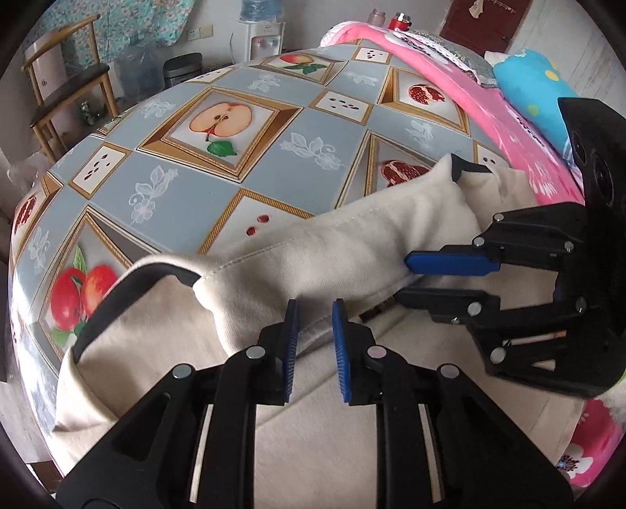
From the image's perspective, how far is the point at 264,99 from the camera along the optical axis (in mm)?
251

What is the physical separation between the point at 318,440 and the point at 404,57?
0.622 m

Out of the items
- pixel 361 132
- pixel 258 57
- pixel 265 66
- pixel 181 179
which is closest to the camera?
pixel 181 179

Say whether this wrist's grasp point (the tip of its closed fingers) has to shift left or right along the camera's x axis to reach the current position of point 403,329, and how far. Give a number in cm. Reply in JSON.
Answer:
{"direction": "right", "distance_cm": 5.5}

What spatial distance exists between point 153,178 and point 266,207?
0.369 ft

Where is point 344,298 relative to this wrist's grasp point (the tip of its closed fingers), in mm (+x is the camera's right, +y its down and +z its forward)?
(18, -9, 1)

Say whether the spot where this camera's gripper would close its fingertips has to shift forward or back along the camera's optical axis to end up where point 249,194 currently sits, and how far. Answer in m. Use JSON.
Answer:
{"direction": "forward", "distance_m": 0.050}

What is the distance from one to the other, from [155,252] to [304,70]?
0.346 metres

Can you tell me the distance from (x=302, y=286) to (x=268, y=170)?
11.6 centimetres

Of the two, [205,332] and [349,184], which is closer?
[205,332]

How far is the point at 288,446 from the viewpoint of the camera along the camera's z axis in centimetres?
8.7

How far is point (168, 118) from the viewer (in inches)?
8.51

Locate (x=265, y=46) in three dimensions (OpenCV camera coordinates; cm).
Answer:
(-32.6, -139.5, 117.1)

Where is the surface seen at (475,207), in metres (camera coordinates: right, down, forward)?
(0.156, -0.042, 0.192)

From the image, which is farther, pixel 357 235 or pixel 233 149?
pixel 233 149

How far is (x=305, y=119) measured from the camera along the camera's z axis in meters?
0.238

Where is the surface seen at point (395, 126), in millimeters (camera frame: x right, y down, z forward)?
(102, -155, 259)

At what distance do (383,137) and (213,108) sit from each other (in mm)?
202

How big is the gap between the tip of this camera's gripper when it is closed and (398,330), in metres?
0.053

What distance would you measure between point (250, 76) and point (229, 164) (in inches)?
7.96

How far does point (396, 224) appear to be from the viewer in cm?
14.9

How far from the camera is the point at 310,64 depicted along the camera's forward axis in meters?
0.323

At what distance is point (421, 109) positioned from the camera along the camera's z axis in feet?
0.928

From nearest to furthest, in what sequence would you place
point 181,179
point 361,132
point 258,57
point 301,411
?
point 301,411 → point 181,179 → point 361,132 → point 258,57

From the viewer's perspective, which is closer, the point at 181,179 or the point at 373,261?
the point at 373,261

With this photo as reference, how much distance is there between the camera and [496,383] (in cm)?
11.5

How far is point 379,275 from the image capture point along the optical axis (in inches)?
5.40
